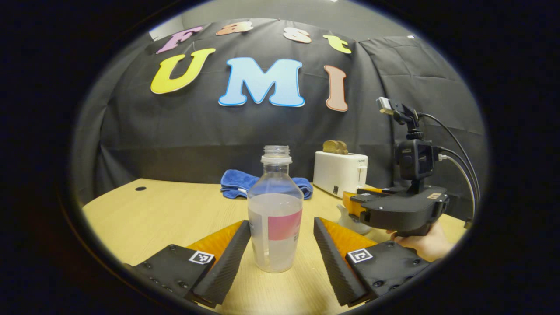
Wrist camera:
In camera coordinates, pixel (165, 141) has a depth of 0.487 m.
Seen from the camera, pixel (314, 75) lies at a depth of 0.564 m.
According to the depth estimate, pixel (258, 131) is 0.546 m from the camera.
